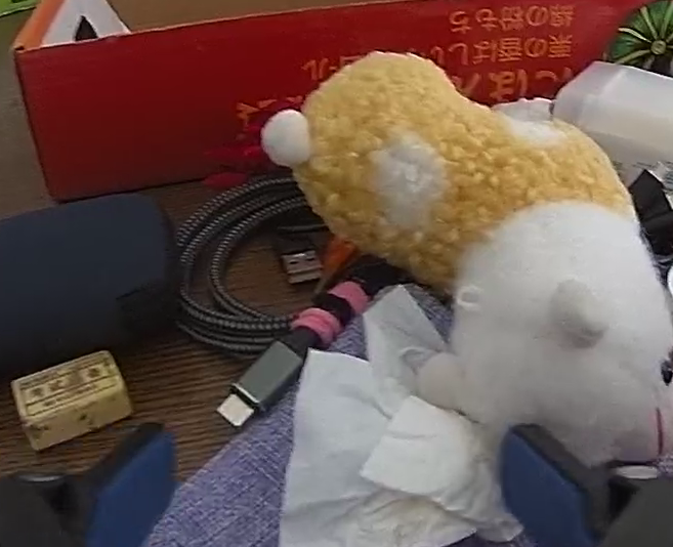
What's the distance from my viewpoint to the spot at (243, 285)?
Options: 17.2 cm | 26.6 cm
26.6 cm

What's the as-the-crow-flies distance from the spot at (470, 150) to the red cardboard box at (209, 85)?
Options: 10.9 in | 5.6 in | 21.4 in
5.6 in

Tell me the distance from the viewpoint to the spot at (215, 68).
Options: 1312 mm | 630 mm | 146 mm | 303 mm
303 mm

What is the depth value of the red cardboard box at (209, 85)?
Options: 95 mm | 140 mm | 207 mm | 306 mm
306 mm

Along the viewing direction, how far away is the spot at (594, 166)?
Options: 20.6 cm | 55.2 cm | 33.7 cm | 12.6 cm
20.6 cm

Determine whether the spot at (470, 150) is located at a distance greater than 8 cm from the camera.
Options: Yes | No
Yes

